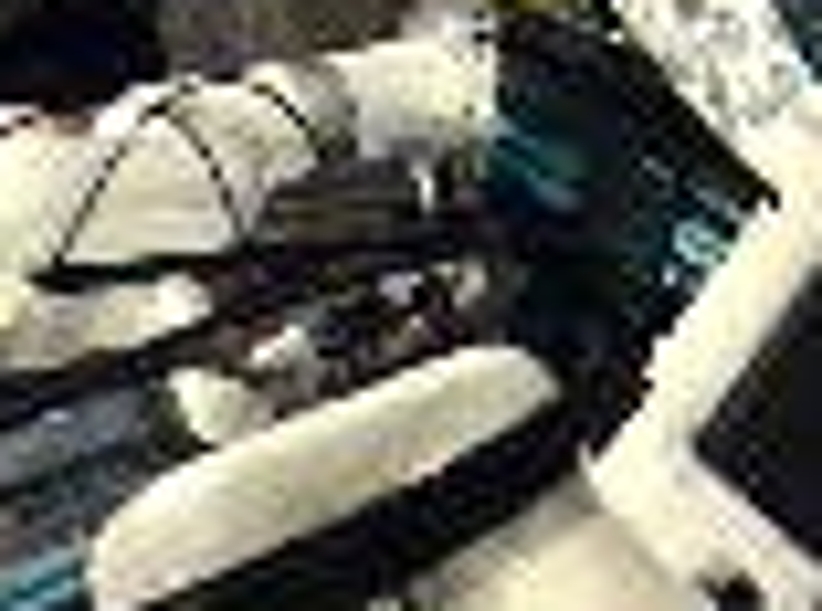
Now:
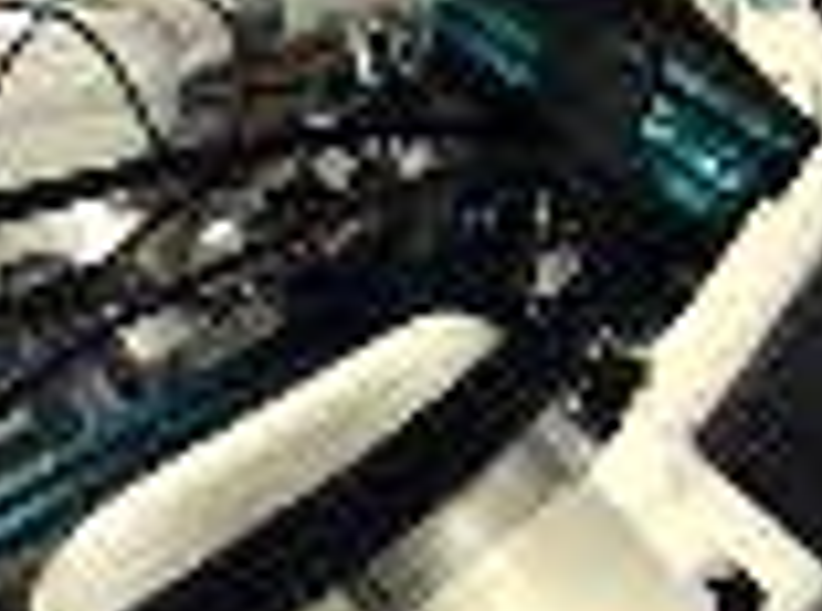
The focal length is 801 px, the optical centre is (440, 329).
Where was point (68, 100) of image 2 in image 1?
[169, 191]
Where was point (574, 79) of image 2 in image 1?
[611, 197]
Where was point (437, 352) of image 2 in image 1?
[491, 386]
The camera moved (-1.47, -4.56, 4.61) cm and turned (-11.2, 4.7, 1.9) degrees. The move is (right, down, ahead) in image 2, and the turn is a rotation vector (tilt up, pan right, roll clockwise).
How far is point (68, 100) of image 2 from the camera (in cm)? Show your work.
Match in image 1: (169, 191)
Lens distortion: too large to triangulate
Estimated depth ≈ 42.6 cm
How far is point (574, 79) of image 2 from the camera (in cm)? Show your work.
Match in image 1: (611, 197)
Lens distortion: too large to triangulate
Estimated depth ≈ 54.3 cm
